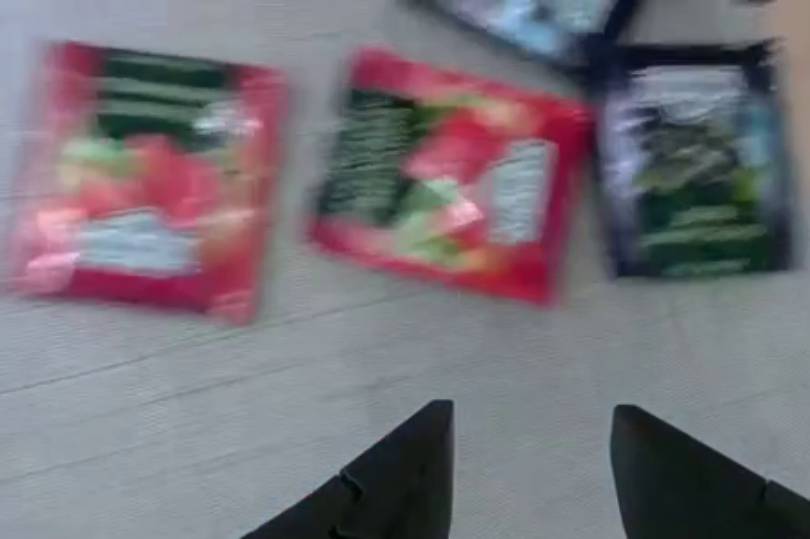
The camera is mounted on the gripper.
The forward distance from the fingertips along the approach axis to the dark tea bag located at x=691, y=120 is 4 in.
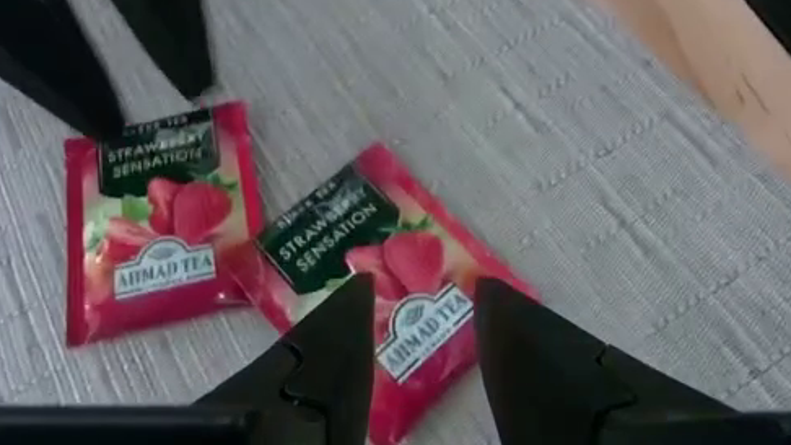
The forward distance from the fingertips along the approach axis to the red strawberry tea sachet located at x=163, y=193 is 3 in.
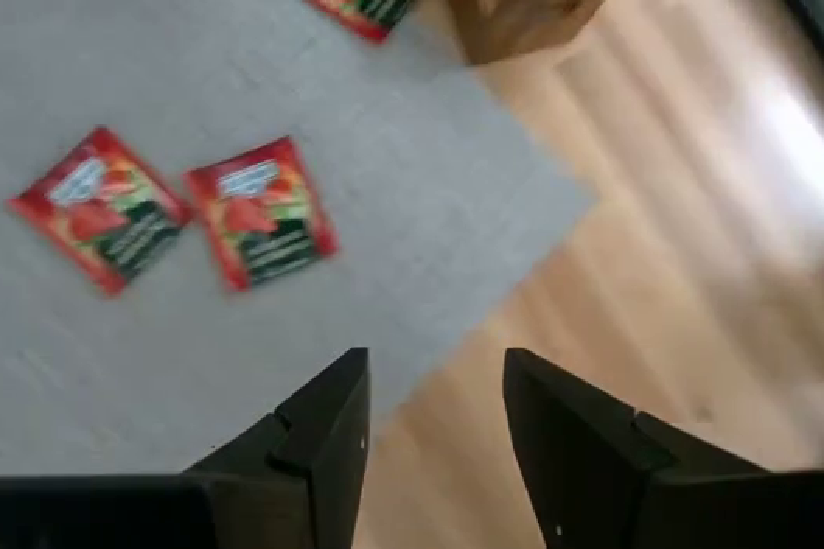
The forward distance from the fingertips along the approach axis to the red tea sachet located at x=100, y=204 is 7 in.
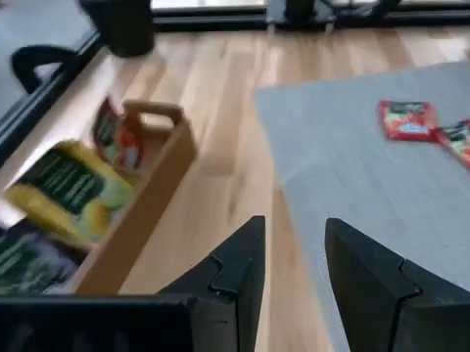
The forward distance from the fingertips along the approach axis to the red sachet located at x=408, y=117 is 12 in.
